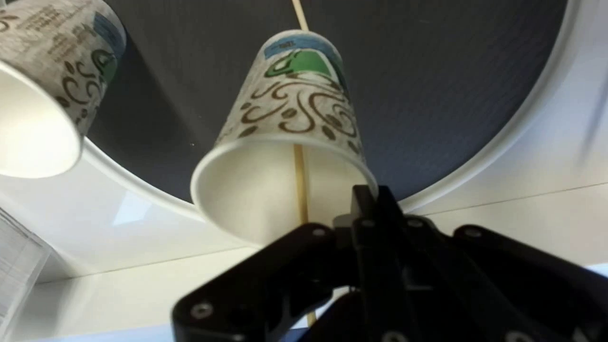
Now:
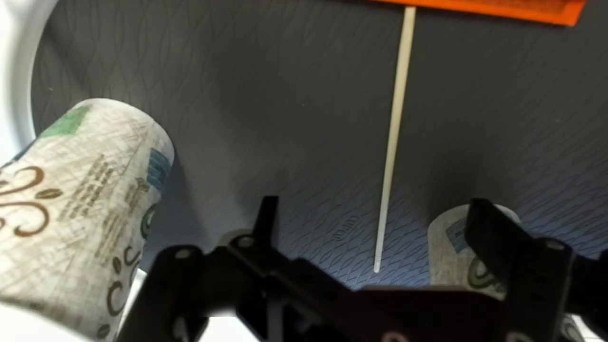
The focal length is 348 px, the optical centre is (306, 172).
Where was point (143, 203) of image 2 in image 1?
[91, 42]
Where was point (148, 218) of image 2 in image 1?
[100, 57]
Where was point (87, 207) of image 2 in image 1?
[39, 26]
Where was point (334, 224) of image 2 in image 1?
hidden
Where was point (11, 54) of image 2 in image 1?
out of view
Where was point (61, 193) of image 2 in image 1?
[17, 17]
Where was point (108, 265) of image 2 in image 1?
[60, 63]
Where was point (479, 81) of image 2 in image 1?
out of view
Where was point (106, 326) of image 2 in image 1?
[65, 100]
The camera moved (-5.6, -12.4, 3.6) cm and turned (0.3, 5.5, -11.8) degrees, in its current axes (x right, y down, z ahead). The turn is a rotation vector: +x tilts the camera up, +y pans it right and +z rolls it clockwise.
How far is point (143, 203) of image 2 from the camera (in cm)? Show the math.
In image 1: (91, 42)
Lens distortion: small
Without the rotation = (91, 42) rotated by (-0.3, -5.5, 11.8) degrees = (77, -11)
Shift in y = -11 - 203 = -214 px
Pixels from centre = -11 - 172 = -183 px
Depth = (focal length * move down - pixels from centre * move ahead) / shift = (348 * (-12.4) - (-183) * 3.6) / (-214) = (-4315.2 - (-658.8)) / (-214) = -3656.4 / (-214) = 17.1 cm
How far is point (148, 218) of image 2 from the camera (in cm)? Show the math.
In image 1: (100, 57)
Lens distortion: small
Without the rotation = (100, 57) rotated by (-0.3, -5.5, 11.8) degrees = (83, 6)
Shift in y = 6 - 218 = -212 px
Pixels from centre = 6 - 172 = -166 px
Depth = (focal length * move down - pixels from centre * move ahead) / shift = (348 * (-12.4) - (-166) * 3.6) / (-212) = (-4315.2 - (-597.6)) / (-212) = -3717.6 / (-212) = 17.5 cm
